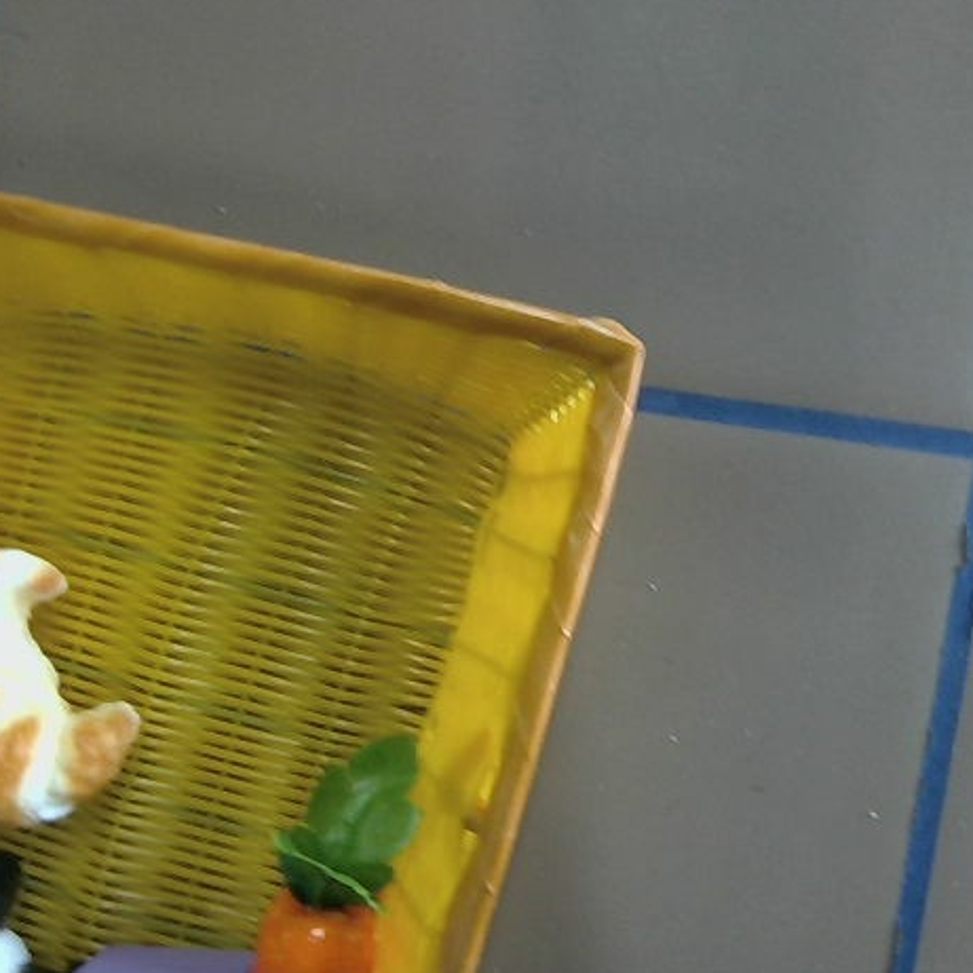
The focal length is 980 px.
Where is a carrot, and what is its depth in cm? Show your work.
Position in the image: (319, 929)
Endpoints: (278, 850), (385, 883)
Apparent size = √((385 − 278)² + (883 − 850)²) = 112 px
True size ≈ 3.9 cm
Depth = focal length × true size ÷ apparent size = 980 × 3.9 ÷ 112 = 34.1 cm
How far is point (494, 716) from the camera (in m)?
0.320
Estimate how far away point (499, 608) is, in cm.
33.8
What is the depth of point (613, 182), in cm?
36.7
